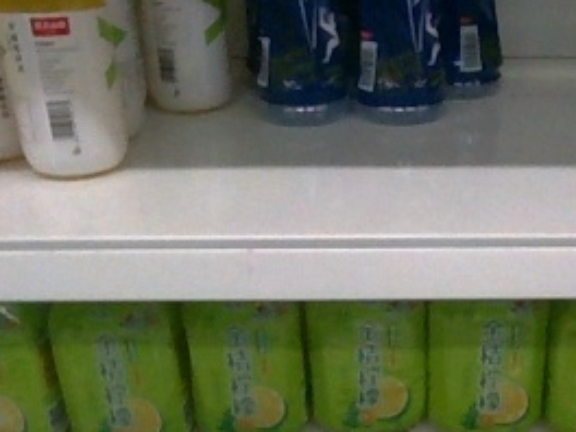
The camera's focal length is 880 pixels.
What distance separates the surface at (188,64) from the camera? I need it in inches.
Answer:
27.4
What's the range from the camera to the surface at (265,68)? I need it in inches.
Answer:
26.4
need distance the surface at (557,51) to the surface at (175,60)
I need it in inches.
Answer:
13.1
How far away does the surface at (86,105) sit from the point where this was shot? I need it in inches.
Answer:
22.4
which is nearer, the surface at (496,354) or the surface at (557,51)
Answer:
surface at (496,354)
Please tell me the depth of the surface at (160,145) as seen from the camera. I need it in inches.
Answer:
25.3
